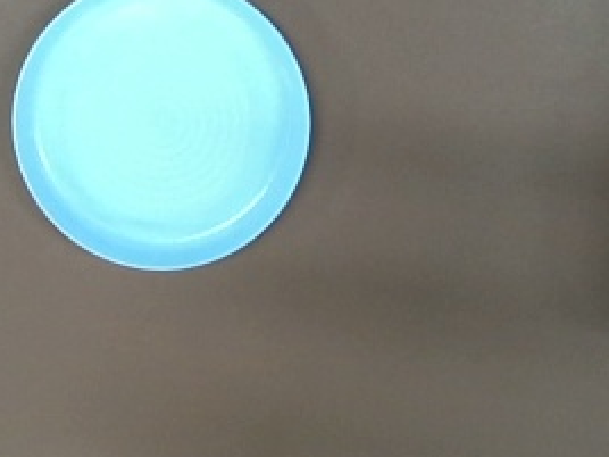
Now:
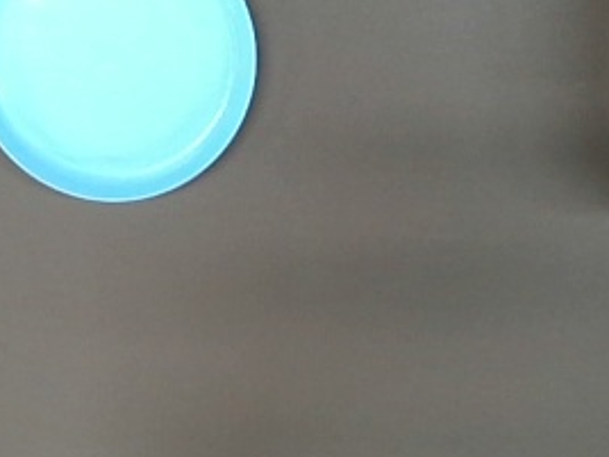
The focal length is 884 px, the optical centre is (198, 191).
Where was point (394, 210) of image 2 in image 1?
[427, 308]
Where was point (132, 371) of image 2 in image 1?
[139, 437]
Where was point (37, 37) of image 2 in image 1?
[85, 91]
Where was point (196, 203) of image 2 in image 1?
[226, 277]
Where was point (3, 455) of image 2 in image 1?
out of view
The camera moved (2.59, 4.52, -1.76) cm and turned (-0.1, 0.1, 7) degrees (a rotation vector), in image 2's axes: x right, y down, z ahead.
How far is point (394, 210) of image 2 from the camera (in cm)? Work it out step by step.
In image 1: (427, 308)
Lens distortion: small
Without the rotation = (427, 308) rotated by (0.1, -0.1, -7) degrees = (438, 278)
Disparity in y = 278 - 210 = 68 px
Pixels from centre = 278 - 191 = 87 px
Depth = (focal length * move down - pixels from centre * move ahead) / disparity = (884 * 4.52 - 87 * (-1.76)) / 68 = (3995.68 - (-153.12)) / 68 = 4148.8 / 68 = 61.0 cm
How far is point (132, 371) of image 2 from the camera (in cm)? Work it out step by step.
In image 1: (139, 437)
Lens distortion: small
Without the rotation = (139, 437) rotated by (0.1, -0.1, -7) degrees = (168, 441)
Disparity in y = 441 - 371 = 70 px
Pixels from centre = 441 - 191 = 250 px
Depth = (focal length * move down - pixels from centre * move ahead) / disparity = (884 * 4.52 - 250 * (-1.76)) / 70 = (3995.68 - (-440)) / 70 = 4435.68 / 70 = 63.4 cm
